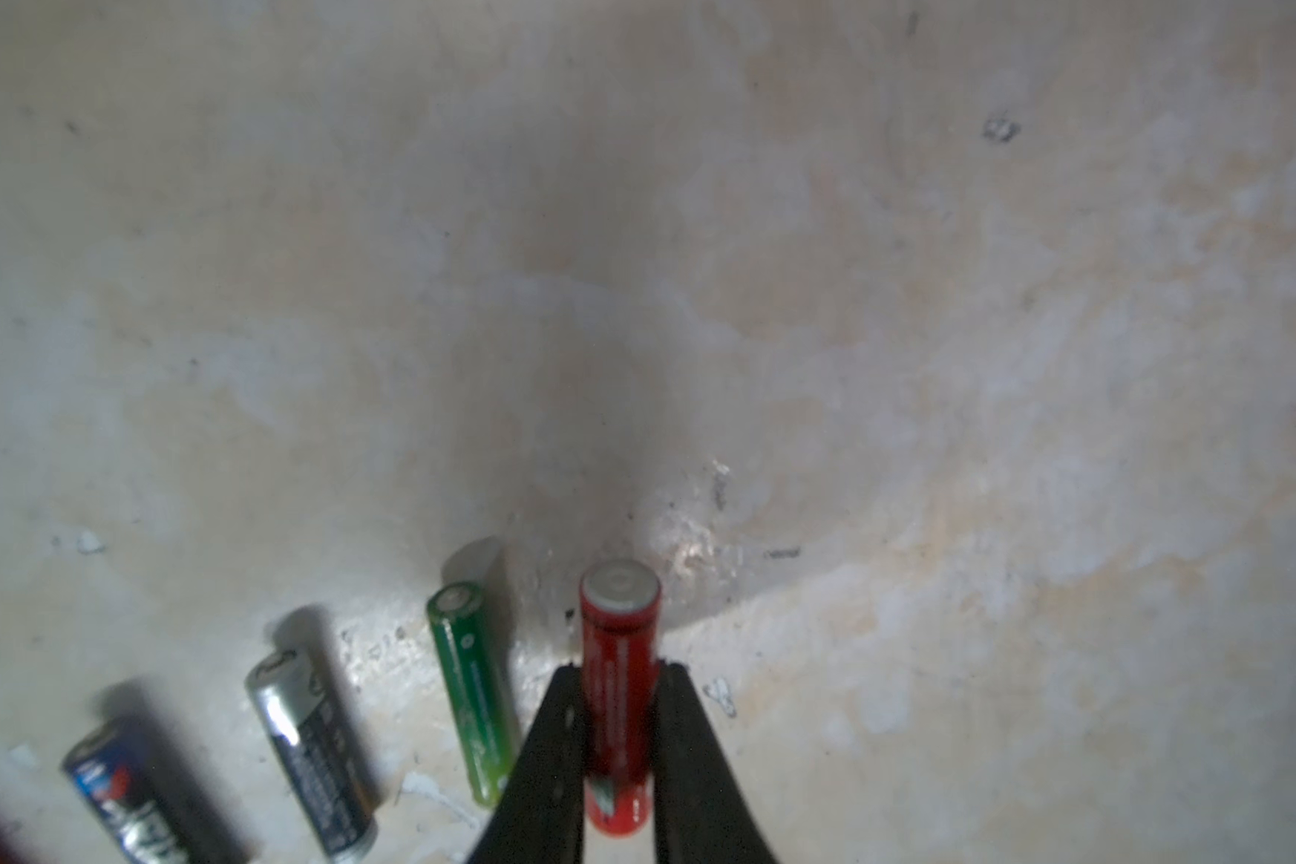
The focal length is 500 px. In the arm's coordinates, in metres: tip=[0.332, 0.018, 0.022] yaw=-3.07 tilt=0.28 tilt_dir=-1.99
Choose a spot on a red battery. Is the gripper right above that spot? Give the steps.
Red battery: pixel (618, 713)
Spot straight below the gripper: (621, 700)
Offset right in the image ≈ -0.003 m
Offset up in the image ≈ 0.008 m, ignoring height (the point only appears below the landing spot because of the viewpoint)
Image right, in the arm's axes = (cos(yaw), sin(yaw)) = (cos(-3.07), sin(-3.07)) = (-0.997, -0.072)
Image up, in the arm's axes = (-sin(yaw), cos(yaw)) = (0.072, -0.997)
Move = offset right × image right + offset up × image up = -0.003 × (-0.997, -0.072) + 0.008 × (0.072, -0.997) = (0.004, -0.008) m
Target = tip + move = (0.332, 0.018) + (0.004, -0.008) = (0.336, 0.010) m
Length of the move = √(0.004² + (-0.008)²) = 0.009 m
Lined up (within 0.02 m)? 0.009 < 0.02, so yes
